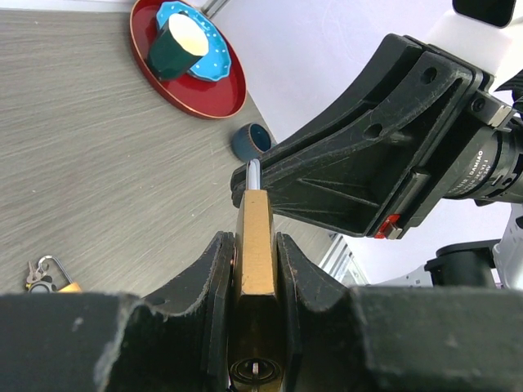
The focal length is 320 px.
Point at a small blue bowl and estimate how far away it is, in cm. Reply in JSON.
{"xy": [251, 142], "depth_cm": 70.1}
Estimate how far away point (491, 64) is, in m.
0.148
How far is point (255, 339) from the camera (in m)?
0.089
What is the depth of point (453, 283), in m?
0.460
